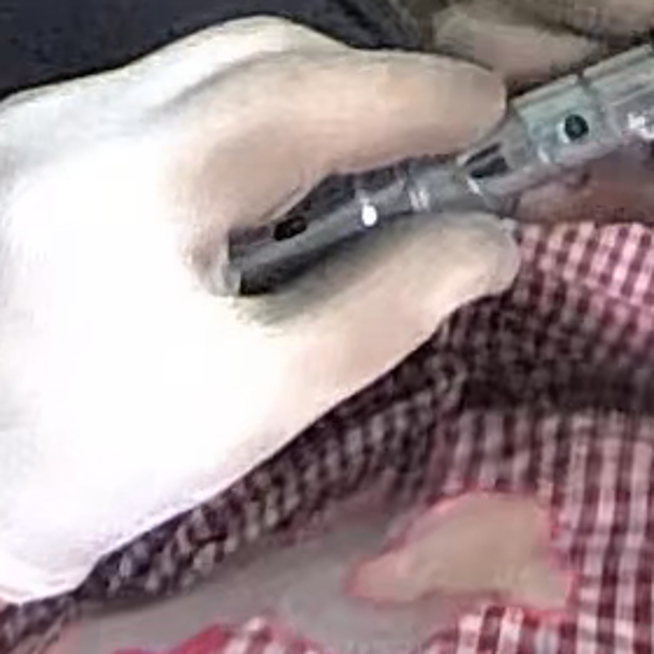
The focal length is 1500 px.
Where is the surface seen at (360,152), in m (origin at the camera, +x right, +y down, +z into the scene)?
(0.006, -0.032, 0.274)

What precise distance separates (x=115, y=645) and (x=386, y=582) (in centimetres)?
5.5

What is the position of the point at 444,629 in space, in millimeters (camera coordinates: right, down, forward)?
(22, 56, 286)

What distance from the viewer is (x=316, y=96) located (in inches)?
10.48

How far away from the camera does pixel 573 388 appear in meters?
0.41

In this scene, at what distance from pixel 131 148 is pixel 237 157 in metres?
0.02

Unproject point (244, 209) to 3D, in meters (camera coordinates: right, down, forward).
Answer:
(-0.015, -0.021, 0.268)

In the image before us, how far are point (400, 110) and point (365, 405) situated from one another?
0.17 metres

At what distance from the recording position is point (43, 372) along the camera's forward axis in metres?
0.27

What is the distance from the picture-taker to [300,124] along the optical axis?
0.27m

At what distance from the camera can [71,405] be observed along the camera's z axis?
27.6 centimetres

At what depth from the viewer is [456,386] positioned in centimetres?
43.0

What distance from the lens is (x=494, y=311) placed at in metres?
0.41

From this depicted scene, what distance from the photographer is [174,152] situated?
0.26 meters

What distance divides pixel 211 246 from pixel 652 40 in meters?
0.09

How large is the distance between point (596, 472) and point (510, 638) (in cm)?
5.1

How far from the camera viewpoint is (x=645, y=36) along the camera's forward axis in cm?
27.8

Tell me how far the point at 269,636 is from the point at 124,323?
0.07 meters
